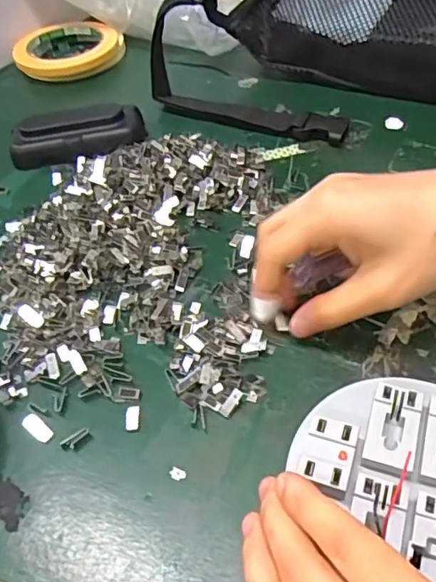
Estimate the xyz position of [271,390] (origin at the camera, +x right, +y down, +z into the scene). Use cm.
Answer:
(2.7, 5.1, 28.0)

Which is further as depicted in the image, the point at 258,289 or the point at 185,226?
the point at 185,226

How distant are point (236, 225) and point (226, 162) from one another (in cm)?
6.0

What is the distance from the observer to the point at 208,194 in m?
0.383

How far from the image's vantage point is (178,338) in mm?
305

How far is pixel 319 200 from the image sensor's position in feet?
0.831

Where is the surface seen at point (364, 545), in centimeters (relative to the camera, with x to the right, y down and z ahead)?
(4.9, 8.6, 18.6)

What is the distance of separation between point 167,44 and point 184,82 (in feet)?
0.229

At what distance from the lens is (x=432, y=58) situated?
404 mm

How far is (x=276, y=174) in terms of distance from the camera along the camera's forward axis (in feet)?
1.308

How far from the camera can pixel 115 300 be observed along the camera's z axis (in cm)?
33.4

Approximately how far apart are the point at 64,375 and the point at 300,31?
350 mm

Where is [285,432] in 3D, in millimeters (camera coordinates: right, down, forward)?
(33, 68, 266)

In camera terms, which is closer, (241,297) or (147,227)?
(241,297)

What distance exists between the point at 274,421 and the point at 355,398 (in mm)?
42

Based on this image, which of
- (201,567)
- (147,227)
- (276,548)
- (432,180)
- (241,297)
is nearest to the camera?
(276,548)

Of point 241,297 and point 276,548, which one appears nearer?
point 276,548

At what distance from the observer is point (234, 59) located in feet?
1.726

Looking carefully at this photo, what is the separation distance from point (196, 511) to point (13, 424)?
0.347 feet

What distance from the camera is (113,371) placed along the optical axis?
0.973 ft

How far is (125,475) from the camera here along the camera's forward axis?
26.0 centimetres

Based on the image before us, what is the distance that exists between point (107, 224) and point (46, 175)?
0.105m

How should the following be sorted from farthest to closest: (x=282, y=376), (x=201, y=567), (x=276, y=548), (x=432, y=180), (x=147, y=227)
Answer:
1. (x=147, y=227)
2. (x=282, y=376)
3. (x=432, y=180)
4. (x=201, y=567)
5. (x=276, y=548)
